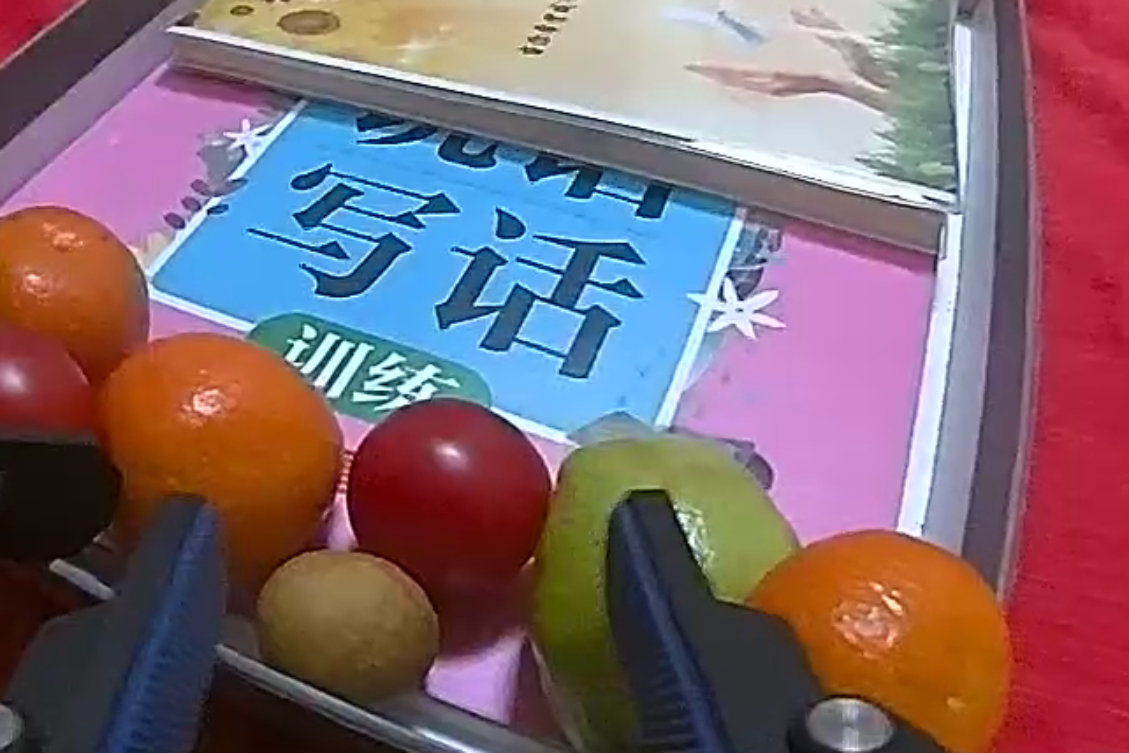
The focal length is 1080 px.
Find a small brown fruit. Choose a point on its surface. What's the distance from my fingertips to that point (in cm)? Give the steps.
Where the fingertips would meet: at (433, 536), depth ≈ 12.9 cm
Small brown fruit: at (349, 627), depth ≈ 14.2 cm
Ahead = object depth − fingertip depth = 14.2 − 12.9 = 1.3 cm
Right of the fingertips ≈ -1.1 cm
Down from the fingertips ≈ 1.7 cm
Straight-line distance = √(ahead² + right² + down²) = √(1.3² + (-1.1)² + 1.7²) = 2.4 cm
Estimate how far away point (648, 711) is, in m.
0.093
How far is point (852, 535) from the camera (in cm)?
11.7
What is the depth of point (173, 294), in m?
0.223
